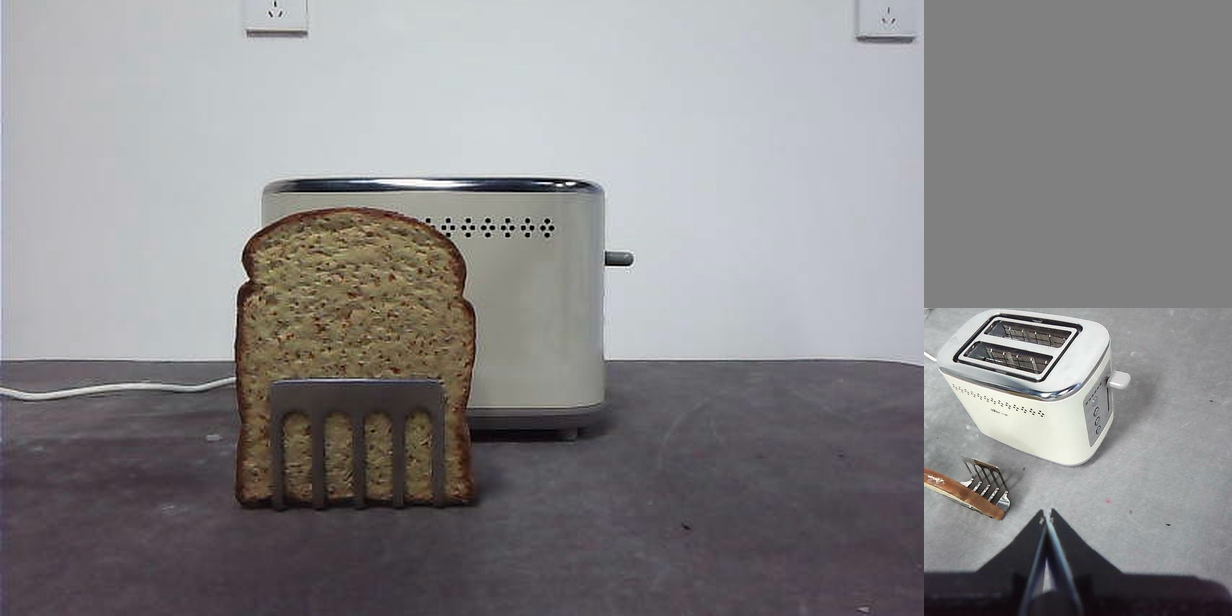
Along the tool axis, the lever near column 1119, row 380 sits beyond the tool tip by 30.3 centimetres.
Aiming the tool tip at the lever near column 1119, row 380 without moving forward requires 9.8 centimetres to the right and 3.2 centimetres up.
Looking down the gripper's axis, the fingertips are behind the bread near column 953, row 488 by 22.2 centimetres.
The side offset from the fingertips to the bread near column 953, row 488 works out to 11.8 centimetres to the left.
